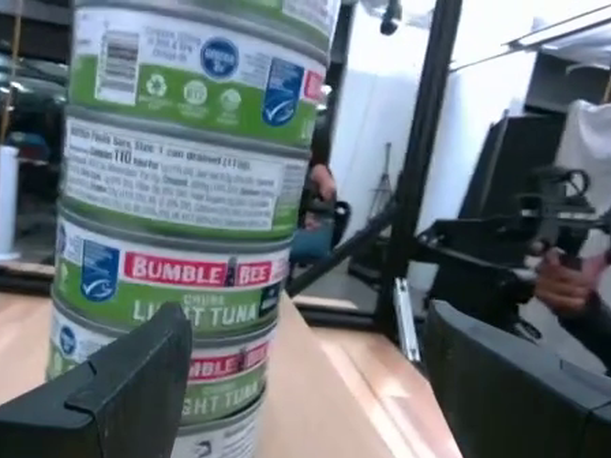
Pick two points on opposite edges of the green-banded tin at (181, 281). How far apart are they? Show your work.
Actual span ~ 8.3 cm
Edge pixels: (56, 263), (279, 296)
Span in the image = sqrt((279 - 56)**2 + (296 - 263)**2) = 225 px
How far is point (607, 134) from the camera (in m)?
1.894
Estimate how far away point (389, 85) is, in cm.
357.0
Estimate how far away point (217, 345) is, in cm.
15.7
